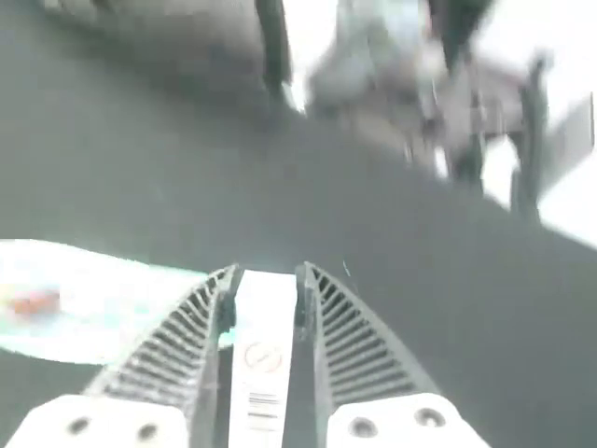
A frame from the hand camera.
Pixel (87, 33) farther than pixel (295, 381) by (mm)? 197 mm
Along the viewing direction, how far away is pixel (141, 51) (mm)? 556 mm
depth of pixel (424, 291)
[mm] 425 mm
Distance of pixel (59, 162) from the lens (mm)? 460 mm
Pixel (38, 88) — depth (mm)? 509 mm
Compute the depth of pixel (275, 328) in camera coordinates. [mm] 130 mm
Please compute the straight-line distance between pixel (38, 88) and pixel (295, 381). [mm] 449 mm
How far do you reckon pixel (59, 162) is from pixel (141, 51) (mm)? 192 mm
